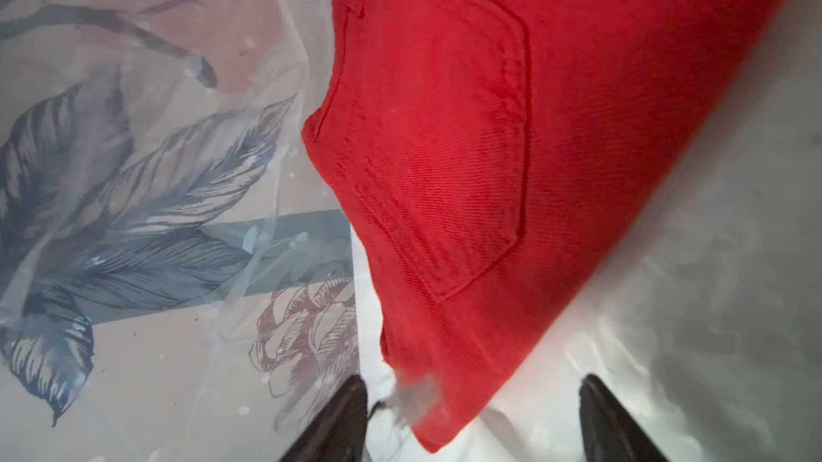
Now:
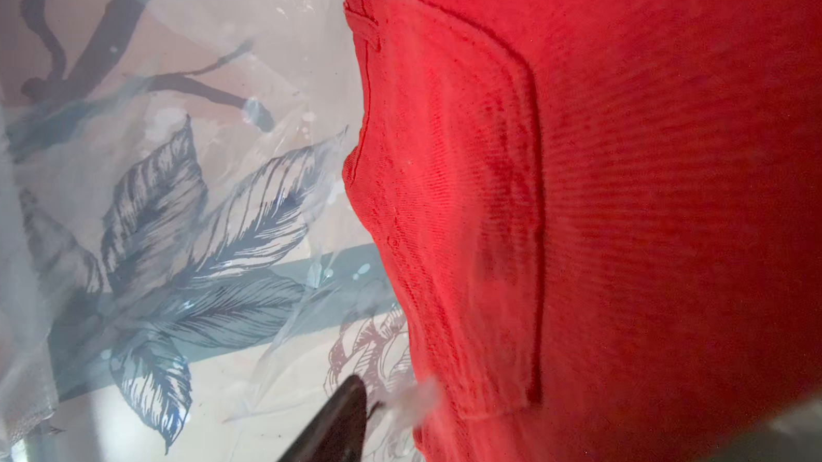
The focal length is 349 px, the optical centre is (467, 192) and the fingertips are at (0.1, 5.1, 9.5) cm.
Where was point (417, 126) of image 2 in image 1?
[406, 78]
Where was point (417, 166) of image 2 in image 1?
[401, 112]
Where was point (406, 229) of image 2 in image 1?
[378, 174]
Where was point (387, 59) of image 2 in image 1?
[373, 24]
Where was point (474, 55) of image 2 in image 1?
[482, 16]
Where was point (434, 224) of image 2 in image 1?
[416, 157]
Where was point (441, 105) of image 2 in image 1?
[440, 55]
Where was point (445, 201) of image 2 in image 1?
[433, 135]
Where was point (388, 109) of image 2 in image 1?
[366, 70]
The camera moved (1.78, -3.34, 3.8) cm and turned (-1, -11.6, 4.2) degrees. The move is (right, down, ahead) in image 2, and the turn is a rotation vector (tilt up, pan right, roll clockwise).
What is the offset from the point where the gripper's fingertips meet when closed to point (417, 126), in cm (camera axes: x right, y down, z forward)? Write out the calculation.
Match in image 1: (406, 78)
Lens distortion: small, but non-square pixels can throw off triangulation
Depth: about 14.1 cm
Right of the camera: about -2.0 cm
Down from the camera: about -2.5 cm
From the fingertips = (right, down, depth) - fingertips = (-2.0, -2.5, 14.1) - (0.1, 5.1, 9.5) = (-2.1, -7.6, 4.6) cm
Between the fingers? no
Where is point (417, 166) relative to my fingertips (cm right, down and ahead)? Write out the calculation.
Match in image 1: (401, 112)
Lens distortion: small, but non-square pixels can throw off triangulation
Depth: about 14.7 cm
Right of the camera = (x - centre x) * depth / focal length = (417 - 467) * 14.7 / 349 = -2.1 cm
Down from the camera = (y - centre y) * depth / focal length = (166 - 192) * 14.7 / 349 = -1.1 cm
From the fingertips = (right, down, depth) - fingertips = (-2.1, -1.1, 14.7) - (0.1, 5.1, 9.5) = (-2.2, -6.2, 5.2) cm
Between the fingers? no
